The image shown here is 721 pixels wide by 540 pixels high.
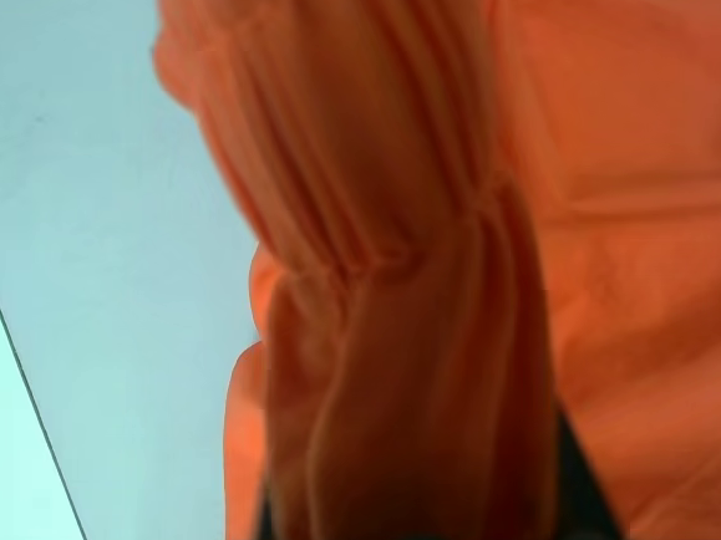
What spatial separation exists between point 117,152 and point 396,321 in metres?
0.243

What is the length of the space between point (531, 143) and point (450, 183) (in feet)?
0.247

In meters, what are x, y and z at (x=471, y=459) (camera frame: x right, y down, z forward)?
(0.018, 0.031, 0.079)

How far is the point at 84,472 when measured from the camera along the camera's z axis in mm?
264

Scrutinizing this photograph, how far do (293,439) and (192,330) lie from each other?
17.4cm

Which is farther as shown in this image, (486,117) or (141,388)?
(141,388)

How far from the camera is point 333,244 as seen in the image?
0.348 feet

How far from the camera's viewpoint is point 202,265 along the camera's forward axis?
0.248m

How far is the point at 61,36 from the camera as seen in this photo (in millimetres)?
293

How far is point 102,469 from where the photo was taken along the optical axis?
0.260 meters

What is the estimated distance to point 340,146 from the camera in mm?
106

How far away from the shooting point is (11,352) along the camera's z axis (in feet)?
0.941

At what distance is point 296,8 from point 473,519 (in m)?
0.111

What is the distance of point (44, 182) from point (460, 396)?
0.299 metres

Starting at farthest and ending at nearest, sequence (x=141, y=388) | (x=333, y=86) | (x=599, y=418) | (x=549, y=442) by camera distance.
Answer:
1. (x=141, y=388)
2. (x=599, y=418)
3. (x=333, y=86)
4. (x=549, y=442)

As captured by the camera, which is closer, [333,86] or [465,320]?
[465,320]

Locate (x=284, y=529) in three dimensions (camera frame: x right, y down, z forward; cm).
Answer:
(-1.2, 4.2, 7.9)

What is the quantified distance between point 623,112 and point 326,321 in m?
0.128

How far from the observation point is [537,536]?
0.070 metres

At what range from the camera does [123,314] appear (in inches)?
10.30

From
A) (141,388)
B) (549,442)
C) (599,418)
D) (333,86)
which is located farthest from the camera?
(141,388)

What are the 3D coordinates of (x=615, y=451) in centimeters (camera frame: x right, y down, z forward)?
(8.2, 5.9, 15.9)

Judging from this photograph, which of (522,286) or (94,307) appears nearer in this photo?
(522,286)
